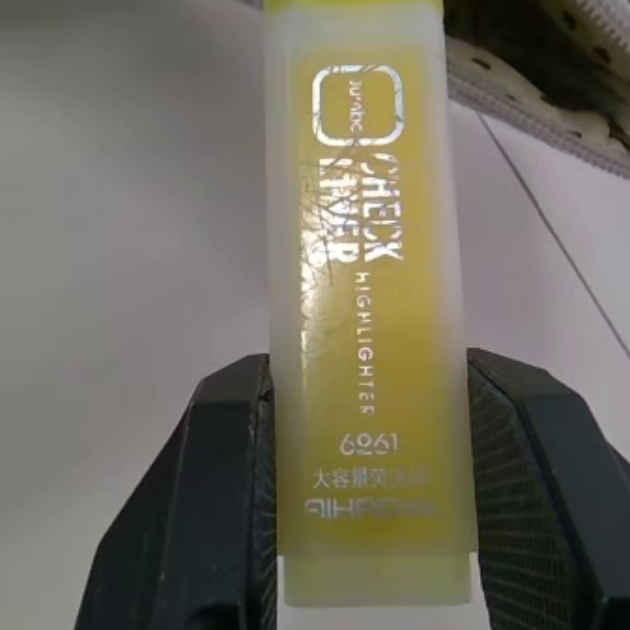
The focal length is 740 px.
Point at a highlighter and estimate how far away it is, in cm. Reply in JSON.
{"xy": [367, 249], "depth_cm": 9.2}
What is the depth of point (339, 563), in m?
0.085
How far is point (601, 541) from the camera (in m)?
0.060
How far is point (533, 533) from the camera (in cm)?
6.7
